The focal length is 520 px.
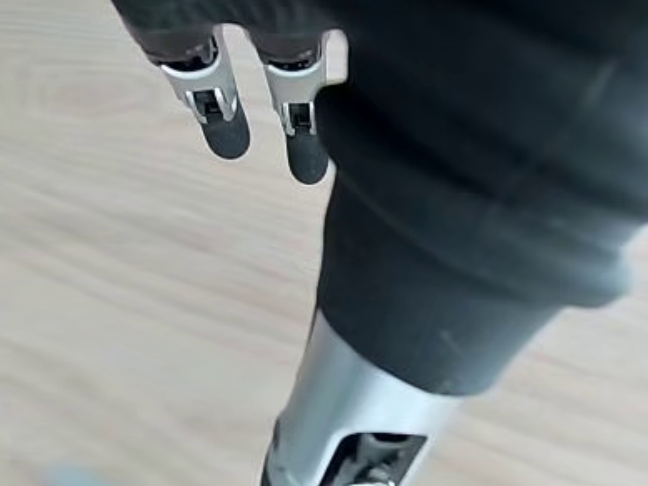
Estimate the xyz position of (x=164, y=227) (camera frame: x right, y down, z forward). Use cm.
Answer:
(-9.5, -0.9, 31.8)

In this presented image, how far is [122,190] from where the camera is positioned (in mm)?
339

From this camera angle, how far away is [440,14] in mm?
50

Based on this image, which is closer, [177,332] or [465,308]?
[465,308]

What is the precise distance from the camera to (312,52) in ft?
0.487

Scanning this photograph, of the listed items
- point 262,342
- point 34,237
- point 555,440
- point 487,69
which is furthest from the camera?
point 34,237

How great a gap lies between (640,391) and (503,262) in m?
0.200

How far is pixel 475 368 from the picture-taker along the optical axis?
65mm

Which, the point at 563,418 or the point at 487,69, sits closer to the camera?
the point at 487,69

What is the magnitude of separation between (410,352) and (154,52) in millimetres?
103

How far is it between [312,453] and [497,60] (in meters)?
0.061

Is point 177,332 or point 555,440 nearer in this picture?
point 555,440

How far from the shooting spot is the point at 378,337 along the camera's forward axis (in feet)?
0.217

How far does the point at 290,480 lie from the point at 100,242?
276 mm

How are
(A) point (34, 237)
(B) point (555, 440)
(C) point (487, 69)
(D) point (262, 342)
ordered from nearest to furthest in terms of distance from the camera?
(C) point (487, 69), (B) point (555, 440), (D) point (262, 342), (A) point (34, 237)

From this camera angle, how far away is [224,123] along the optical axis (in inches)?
7.35

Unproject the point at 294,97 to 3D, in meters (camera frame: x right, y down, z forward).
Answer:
(-0.009, -0.044, 0.168)

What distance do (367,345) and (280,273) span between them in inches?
8.64

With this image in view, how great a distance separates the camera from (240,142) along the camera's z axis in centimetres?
19.8

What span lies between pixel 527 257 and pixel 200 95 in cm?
13.6

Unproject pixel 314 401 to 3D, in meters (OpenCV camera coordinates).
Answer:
(-0.002, 0.024, 0.078)

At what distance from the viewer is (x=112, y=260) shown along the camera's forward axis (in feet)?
1.033

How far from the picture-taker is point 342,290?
0.067 m
